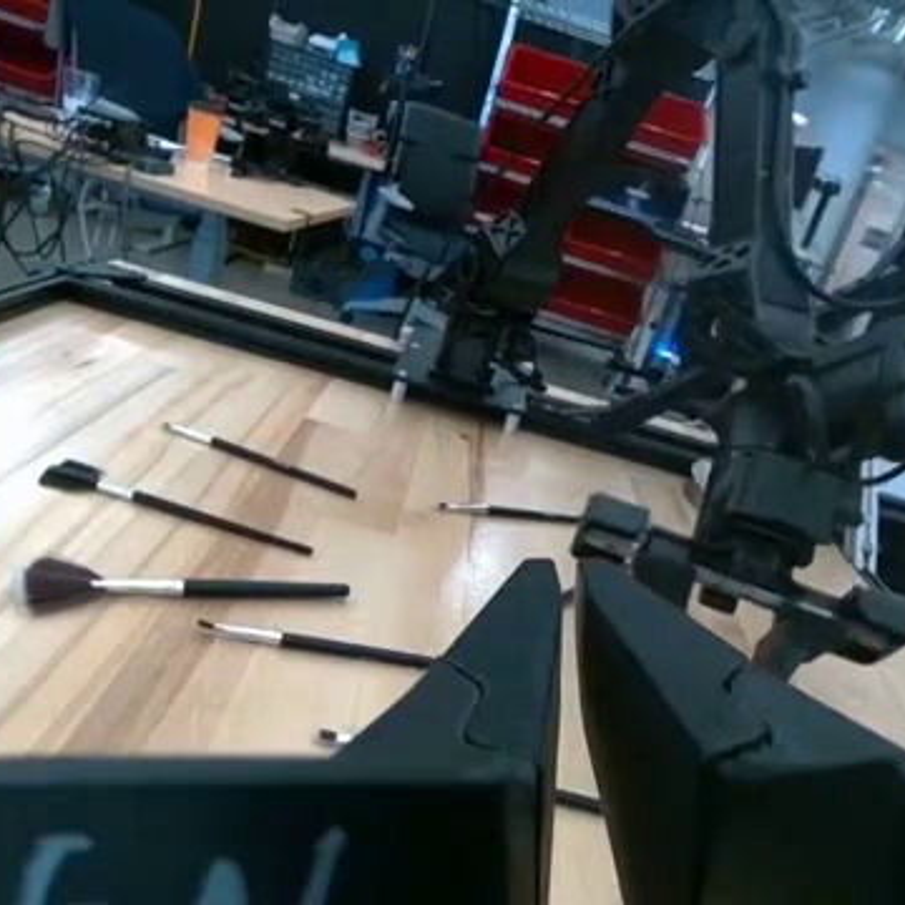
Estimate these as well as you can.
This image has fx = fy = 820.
| fingertip-to-silver ferrule near x=119, y=586 lateral offset (mm; use signs: + is right) | -188 |
| the silver ferrule near x=119, y=586 forward offset from fingertips along the gripper's axis (mm) | 240 |
